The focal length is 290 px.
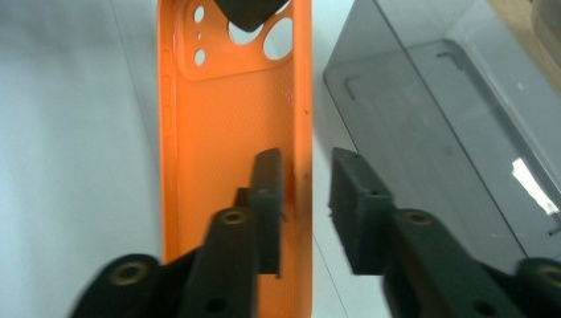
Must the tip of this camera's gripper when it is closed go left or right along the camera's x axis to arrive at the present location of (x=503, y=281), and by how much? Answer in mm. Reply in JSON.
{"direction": "right", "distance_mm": 37}

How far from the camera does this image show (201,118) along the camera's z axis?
109 millimetres

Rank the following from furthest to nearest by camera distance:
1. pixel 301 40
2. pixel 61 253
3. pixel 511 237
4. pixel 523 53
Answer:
pixel 523 53, pixel 61 253, pixel 511 237, pixel 301 40

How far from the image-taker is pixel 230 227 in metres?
0.065

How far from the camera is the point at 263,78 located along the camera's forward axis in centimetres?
10.0

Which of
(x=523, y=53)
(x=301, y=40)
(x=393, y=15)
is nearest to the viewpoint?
(x=301, y=40)

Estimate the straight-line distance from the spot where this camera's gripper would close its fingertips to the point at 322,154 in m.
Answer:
0.129

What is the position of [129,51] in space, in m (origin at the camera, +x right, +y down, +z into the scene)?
(-0.128, -0.092, 0.243)

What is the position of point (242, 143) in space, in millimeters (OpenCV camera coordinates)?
(-13, -6, 103)

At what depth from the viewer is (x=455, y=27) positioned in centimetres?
30.0

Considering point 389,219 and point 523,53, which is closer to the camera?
point 389,219

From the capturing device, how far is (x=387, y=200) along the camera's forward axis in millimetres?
73

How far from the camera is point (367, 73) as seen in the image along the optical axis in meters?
0.193

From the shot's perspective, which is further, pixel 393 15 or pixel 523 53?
pixel 523 53

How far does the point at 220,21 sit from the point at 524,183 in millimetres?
290

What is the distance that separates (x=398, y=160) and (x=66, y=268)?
228 mm

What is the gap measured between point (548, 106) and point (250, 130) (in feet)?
1.105

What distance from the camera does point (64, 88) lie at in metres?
0.224

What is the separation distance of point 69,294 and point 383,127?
23.0 centimetres

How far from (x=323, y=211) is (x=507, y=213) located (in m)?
0.159

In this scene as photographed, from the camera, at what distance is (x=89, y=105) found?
223mm

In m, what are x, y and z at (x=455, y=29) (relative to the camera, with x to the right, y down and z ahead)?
(0.188, -0.138, 0.303)

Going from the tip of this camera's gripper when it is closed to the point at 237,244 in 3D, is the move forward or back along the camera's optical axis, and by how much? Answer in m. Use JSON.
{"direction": "back", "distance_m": 0.052}

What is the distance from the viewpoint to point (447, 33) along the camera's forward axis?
299 millimetres

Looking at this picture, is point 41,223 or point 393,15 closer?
point 41,223

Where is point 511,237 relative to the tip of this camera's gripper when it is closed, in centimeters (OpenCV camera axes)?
(9.1, 2.6, 1.1)

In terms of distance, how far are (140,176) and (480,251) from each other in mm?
216
